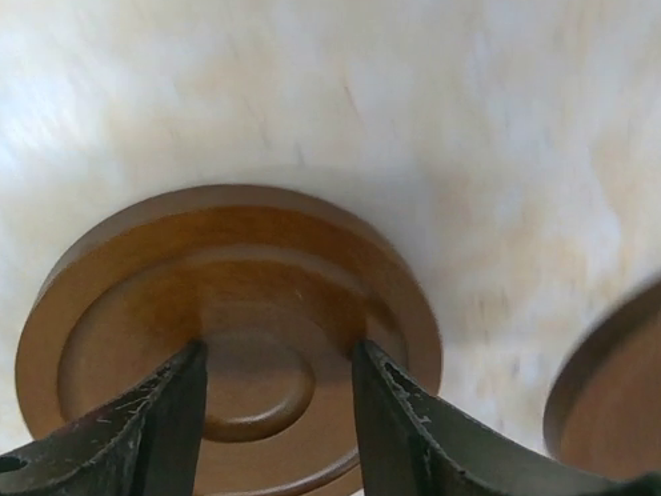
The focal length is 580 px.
point (164,335)-point (195,66) closer to camera = point (195,66)
point (507,171) depth (from camera) (cm) = 14.0
distance from camera to point (19,339) (cm) = 13.6
nearer the camera, point (4,46) or point (84,356) = point (4,46)
line length point (507,171) to point (164,335) (cm) = 9.2
camera depth of point (76,23) (cm) = 11.0
distance from point (19,339) to point (195,66) (cm) = 8.0
